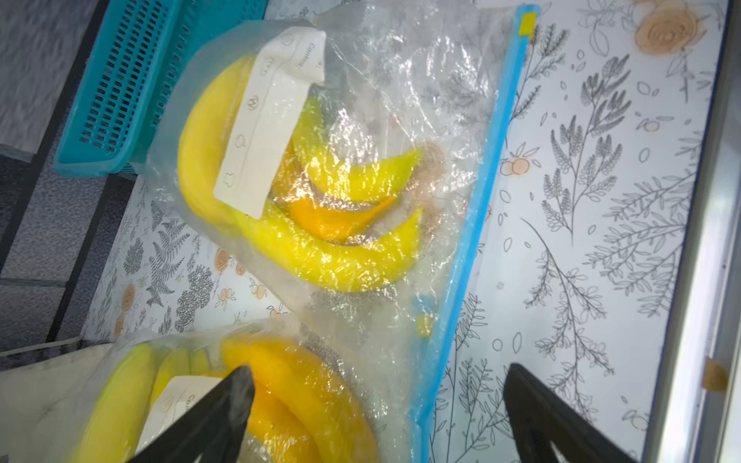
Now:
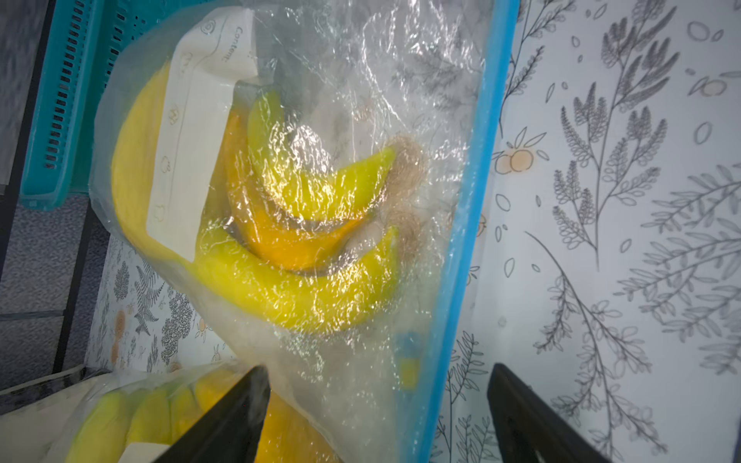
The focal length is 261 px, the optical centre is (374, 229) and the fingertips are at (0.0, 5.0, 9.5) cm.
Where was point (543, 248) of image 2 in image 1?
[533, 230]
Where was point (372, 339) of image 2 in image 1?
[395, 298]
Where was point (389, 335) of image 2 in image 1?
[410, 296]
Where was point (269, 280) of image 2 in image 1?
[315, 243]
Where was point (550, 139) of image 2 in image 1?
[542, 152]
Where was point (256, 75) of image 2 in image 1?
[323, 80]
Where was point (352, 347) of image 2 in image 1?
[378, 304]
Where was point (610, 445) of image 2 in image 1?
[576, 372]
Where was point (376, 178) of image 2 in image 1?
[409, 170]
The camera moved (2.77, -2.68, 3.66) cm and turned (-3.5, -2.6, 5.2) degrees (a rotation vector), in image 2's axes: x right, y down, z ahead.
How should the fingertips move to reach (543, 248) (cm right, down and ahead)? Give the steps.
Match in image 1: (533, 230)
Lens distortion: small
Corrected for the turn = (533, 230) rotated by (3.5, 2.6, -5.2) degrees = (549, 198)
Parallax in y = 198 - 248 = -50 px
Pixels from centre = 198 - 229 = -31 px
Depth = (focal length * move down - pixels from centre * move ahead) / parallax = (261 * (-2.68) - (-31) * 3.66) / (-50) = (-699.48 - (-113.46)) / (-50) = -586.02 / (-50) = 11.7 cm
Right of the camera = (x - centre x) * depth / focal length = (543 - 374) * 11.7 / 261 = 7.6 cm
Down from the camera = (y - centre y) * depth / focal length = (248 - 229) * 11.7 / 261 = 0.9 cm
From the fingertips = (right, down, depth) - fingertips = (7.6, 0.9, 11.7) - (0.0, 5.0, 9.5) = (7.6, -4.1, 2.2) cm
Between the fingers? no
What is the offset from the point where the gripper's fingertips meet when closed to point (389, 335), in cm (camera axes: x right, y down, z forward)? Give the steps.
Match in image 1: (410, 296)
Lens distortion: small
Corrected for the turn = (410, 296) rotated by (3.5, 2.6, -5.2) degrees = (427, 276)
Parallax in y = 276 - 335 = -59 px
Pixels from centre = 276 - 229 = 47 px
Depth = (focal length * move down - pixels from centre * move ahead) / parallax = (261 * (-2.68) - 47 * 3.66) / (-59) = (-699.48 - 172.02) / (-59) = -871.5 / (-59) = 14.8 cm
Right of the camera ~ 0.9 cm
Down from the camera ~ 5.6 cm
From the fingertips = (right, down, depth) - fingertips = (0.9, 5.6, 14.8) - (0.0, 5.0, 9.5) = (0.9, 0.6, 5.3) cm
Between the fingers? no
